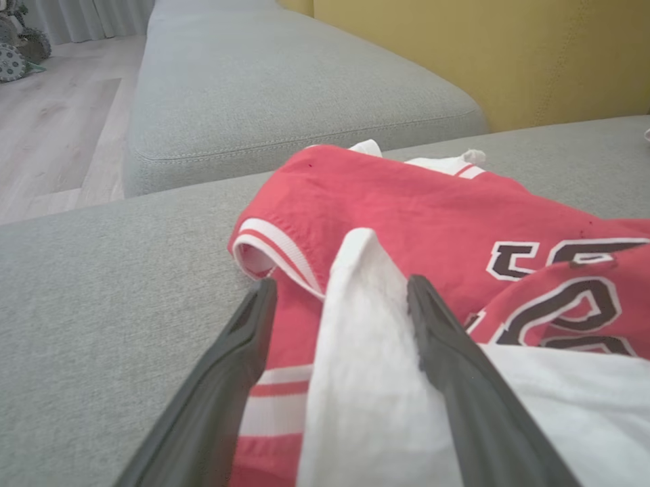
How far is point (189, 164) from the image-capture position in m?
0.409

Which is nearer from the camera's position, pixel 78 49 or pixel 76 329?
pixel 76 329

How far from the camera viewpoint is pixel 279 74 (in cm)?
53.2

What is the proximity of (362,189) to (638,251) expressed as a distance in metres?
0.118

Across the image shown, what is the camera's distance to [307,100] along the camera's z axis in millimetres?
476

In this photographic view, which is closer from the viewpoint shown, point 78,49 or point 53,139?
point 53,139

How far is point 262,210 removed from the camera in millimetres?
151

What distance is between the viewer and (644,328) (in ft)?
0.370

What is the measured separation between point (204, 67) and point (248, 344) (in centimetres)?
63.7

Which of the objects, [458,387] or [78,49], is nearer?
[458,387]

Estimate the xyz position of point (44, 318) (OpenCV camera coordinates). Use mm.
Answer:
(-145, 39, 171)

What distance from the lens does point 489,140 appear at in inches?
12.93

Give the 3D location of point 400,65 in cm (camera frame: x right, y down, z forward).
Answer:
(14.4, -34.0, 63.7)

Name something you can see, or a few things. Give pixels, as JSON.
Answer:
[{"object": "white sleeve", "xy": [360, 352]}]

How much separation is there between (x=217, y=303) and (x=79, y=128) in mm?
1538

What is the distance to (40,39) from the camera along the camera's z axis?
2209 millimetres

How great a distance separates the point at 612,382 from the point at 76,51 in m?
3.302

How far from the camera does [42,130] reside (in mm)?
1327
